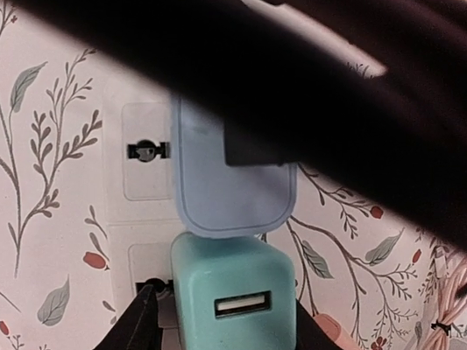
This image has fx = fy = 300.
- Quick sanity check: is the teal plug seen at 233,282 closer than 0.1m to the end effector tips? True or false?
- True
